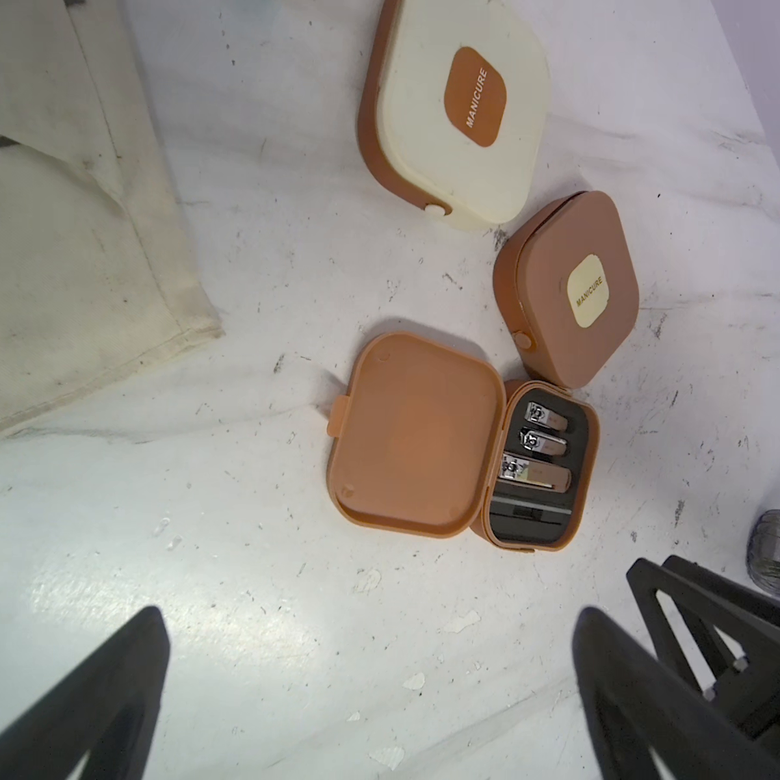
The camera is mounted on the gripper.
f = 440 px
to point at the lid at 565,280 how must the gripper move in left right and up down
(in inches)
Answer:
Right by 4.9 inches, then up by 0.6 inches
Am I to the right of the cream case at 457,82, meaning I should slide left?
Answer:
No
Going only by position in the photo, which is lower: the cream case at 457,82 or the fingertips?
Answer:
The fingertips
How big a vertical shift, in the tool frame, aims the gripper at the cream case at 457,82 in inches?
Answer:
Up by 4.6 inches
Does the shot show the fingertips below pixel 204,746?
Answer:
No
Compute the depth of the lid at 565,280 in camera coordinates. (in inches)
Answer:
11.3 inches
